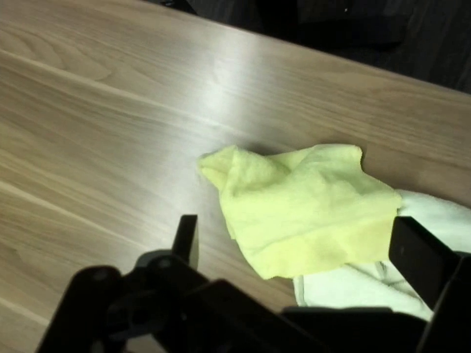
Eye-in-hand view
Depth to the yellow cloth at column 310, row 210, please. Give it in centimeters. 32 centimeters.
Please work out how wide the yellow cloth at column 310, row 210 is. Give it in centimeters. 17 centimeters.
